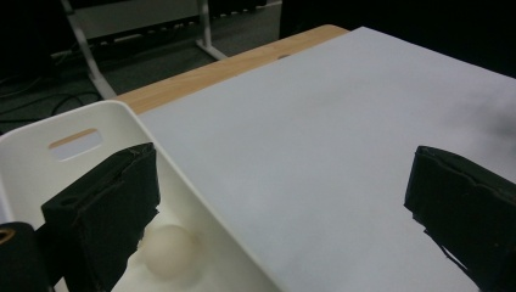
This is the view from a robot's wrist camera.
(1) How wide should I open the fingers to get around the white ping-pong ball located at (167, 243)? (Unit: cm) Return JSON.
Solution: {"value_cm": 4.3}
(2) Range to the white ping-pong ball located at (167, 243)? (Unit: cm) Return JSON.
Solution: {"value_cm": 22.5}
